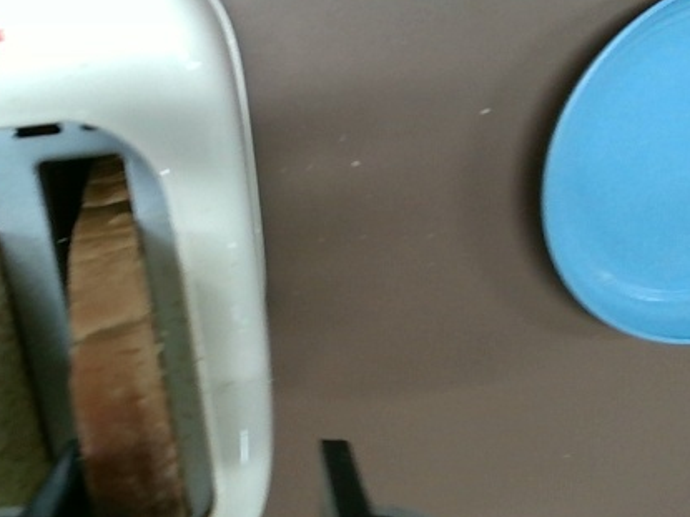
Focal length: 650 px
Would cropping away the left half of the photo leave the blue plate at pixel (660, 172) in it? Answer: yes
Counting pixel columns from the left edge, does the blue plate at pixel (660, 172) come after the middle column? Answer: yes
